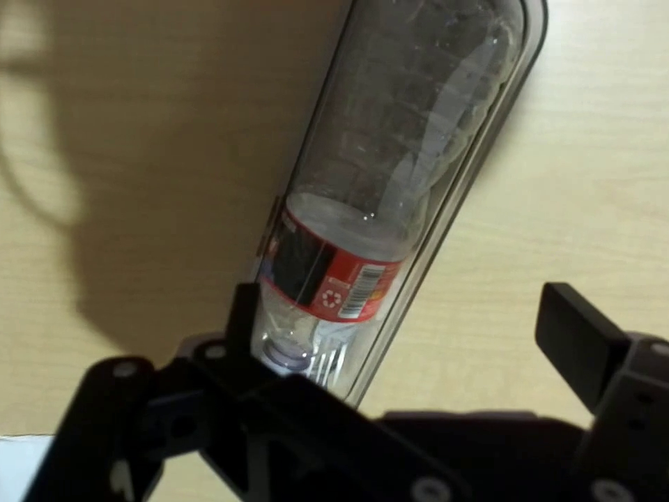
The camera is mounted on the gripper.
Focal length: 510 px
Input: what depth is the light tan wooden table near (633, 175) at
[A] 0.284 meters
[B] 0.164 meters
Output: A
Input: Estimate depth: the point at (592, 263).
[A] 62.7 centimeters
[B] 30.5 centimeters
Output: B
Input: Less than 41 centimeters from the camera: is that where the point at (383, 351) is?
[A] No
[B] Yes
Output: B
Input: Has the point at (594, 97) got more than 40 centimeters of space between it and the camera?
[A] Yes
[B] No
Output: B
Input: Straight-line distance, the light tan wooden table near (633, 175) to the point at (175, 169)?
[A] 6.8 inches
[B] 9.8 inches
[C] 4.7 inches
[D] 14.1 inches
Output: B
